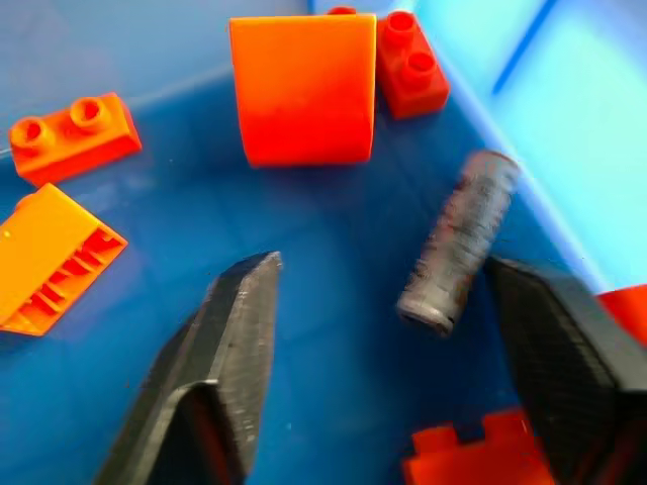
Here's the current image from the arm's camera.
the battery physical width	14 millimetres
depth of the battery	94 millimetres
3D distance between the orange curved block and the battery	54 millimetres
the orange curved block depth	100 millimetres
